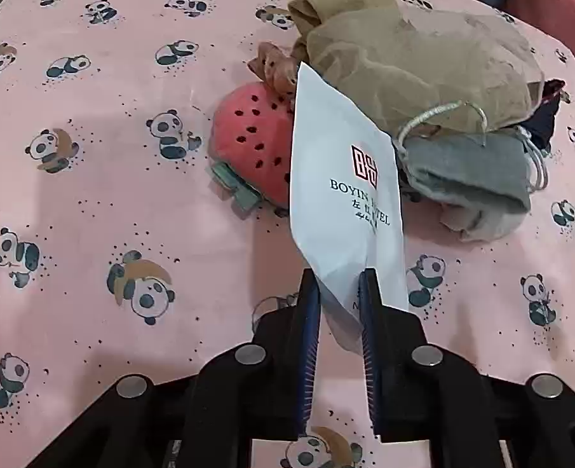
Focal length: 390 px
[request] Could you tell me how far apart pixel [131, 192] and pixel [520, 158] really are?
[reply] 21.2 cm.
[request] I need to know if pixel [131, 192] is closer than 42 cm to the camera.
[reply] Yes.
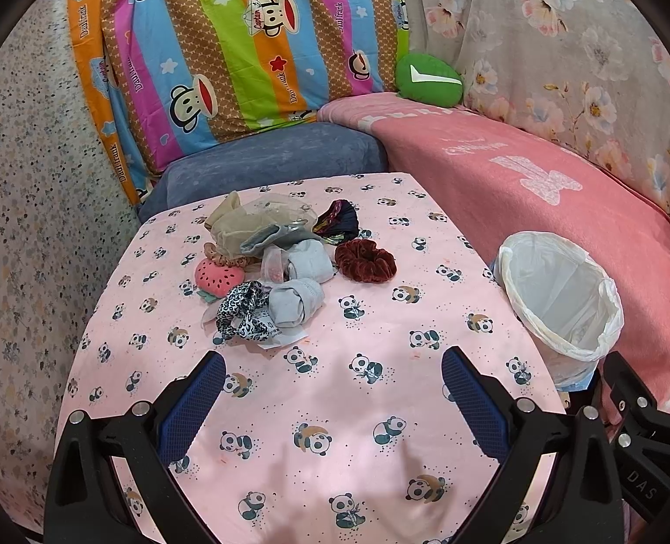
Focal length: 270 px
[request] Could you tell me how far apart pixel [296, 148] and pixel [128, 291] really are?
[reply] 65.5 cm.
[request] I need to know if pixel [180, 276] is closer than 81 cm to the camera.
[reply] Yes.
